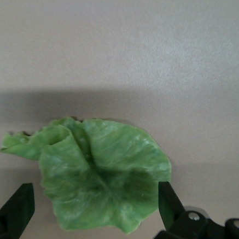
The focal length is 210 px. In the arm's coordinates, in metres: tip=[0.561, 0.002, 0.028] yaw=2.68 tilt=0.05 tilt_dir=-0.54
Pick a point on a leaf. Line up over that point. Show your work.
Leaf: at (98, 184)
Spot straight below the gripper: (99, 172)
Offset right in the picture ≈ -0.001 m
Offset up in the picture ≈ -0.012 m
Picture right, in the arm's axes = (cos(yaw), sin(yaw)) = (cos(2.68), sin(2.68)) = (-0.895, 0.445)
Picture up, in the arm's axes = (-sin(yaw), cos(yaw)) = (-0.445, -0.895)
Move = offset right × picture right + offset up × picture up = -0.001 × (-0.895, 0.445) + (-0.012) × (-0.445, -0.895) = (0.006, 0.010) m
New position = tip + move = (0.561, 0.002) + (0.006, 0.010) = (0.567, 0.012) m
Length of the move = √(0.006² + 0.010²) = 0.012 m
Already lined up (within 0.02 m)? 0.012 < 0.02, so yes
